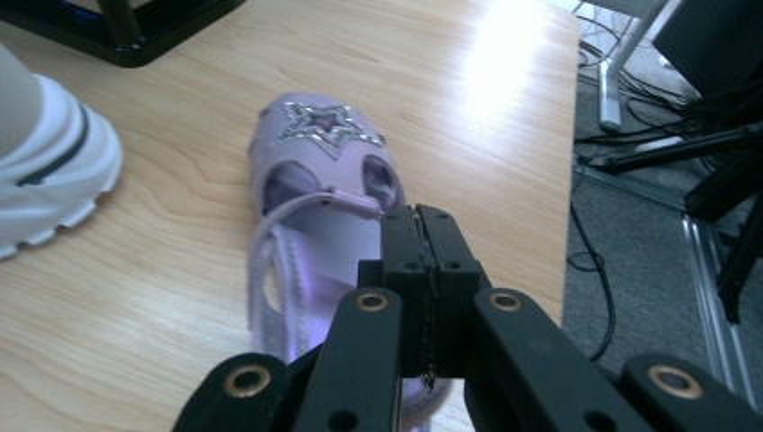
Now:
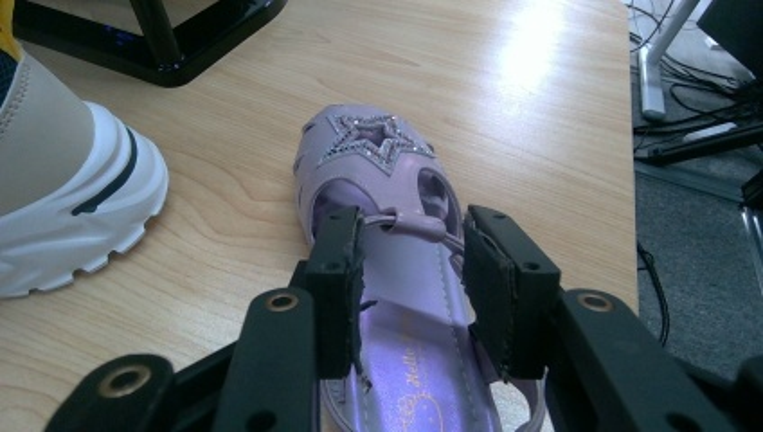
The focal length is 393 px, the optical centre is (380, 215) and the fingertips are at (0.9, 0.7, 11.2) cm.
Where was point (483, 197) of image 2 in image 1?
[430, 187]
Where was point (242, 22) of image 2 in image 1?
[205, 8]
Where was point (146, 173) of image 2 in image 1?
[98, 150]
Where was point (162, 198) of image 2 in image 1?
[114, 176]
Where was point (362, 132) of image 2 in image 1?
[315, 119]
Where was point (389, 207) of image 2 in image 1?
[329, 186]
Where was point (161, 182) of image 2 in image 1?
[113, 160]
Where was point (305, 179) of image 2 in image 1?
[257, 161]
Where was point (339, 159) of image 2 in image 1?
[289, 143]
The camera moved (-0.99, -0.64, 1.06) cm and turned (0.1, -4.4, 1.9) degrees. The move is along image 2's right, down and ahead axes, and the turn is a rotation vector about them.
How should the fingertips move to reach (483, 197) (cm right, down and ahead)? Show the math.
Match in image 1: (430, 187)
Lens distortion: small
With the camera's turn undone = (430, 187) rotated by (-0.1, 4.4, -1.9) degrees = (460, 185)
Parallax in x = 460 - 483 = -23 px
Pixels from centre = 460 - 380 = 80 px
Depth = (focal length × move right - pixels from centre × move ahead) / parallax = (393 × (-0.99) - 80 × 1.06) / (-23) = (-389.07 - 84.8) / (-23) = -473.87 / (-23) = 20.6 cm
Right of the camera = (x - centre x) × depth / focal length = (483 - 380) × 20.6 / 393 = 5.4 cm
Down from the camera = (y - centre y) × depth / focal length = (197 - 215) × 20.6 / 393 = -0.9 cm
Offset = (right, down, depth) - fingertips = (5.4, -0.9, 20.6) - (0.9, 0.7, 11.2) = (4.5, -1.6, 9.4) cm
Between the fingers? no
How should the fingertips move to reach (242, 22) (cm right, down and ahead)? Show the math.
Match in image 1: (205, 8)
Lens distortion: small
With the camera's turn undone = (205, 8) rotated by (-0.1, 4.4, -1.9) degrees = (234, 20)
Parallax in x = 234 - 242 = -8 px, too small to triangulate
Depth by eye ≈ 29.2 cm
Right of the camera ≈ -10.4 cm
Down from the camera ≈ -14.5 cm
Offset = (right, down, depth) - fingertips = (-10.4, -14.5, 29.2) - (0.9, 0.7, 11.2) = (-11.3, -15.2, 18.0) cm
Between the fingers? no
